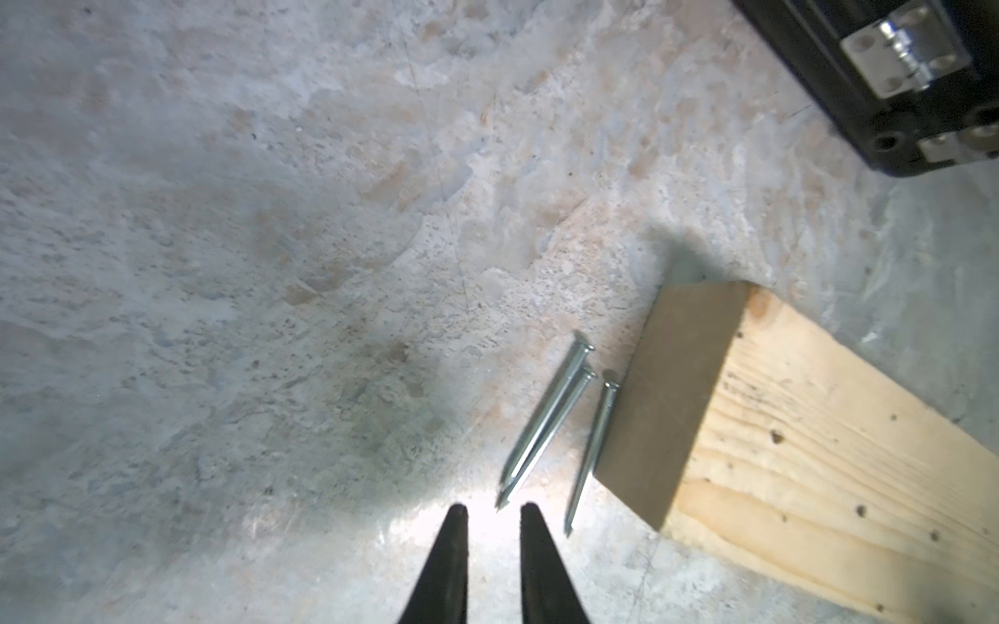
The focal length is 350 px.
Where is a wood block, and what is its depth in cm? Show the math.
Position in the image: (775, 456)
Edge pixels: (780, 579), (865, 362)
Apparent size = sqrt((865 - 780)**2 + (579 - 362)**2) = 233 px
Actual size ~ 7.7 cm
Depth = focal length * actual size / apparent size = 350 * 7.7 / 233 = 11.6 cm
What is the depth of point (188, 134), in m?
0.100
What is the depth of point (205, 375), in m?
0.103
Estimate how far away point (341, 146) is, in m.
0.111
